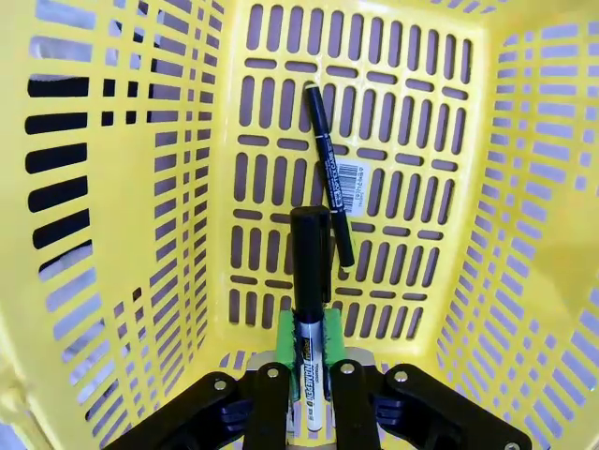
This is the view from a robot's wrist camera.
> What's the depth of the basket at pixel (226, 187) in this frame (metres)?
0.238 m
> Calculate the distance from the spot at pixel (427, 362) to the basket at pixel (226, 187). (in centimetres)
22.0 cm
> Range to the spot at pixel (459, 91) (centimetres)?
21.2 cm
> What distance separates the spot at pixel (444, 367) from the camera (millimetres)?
245 mm
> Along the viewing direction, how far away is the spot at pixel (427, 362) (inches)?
10.4 in
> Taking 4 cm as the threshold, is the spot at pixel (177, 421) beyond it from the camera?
Yes
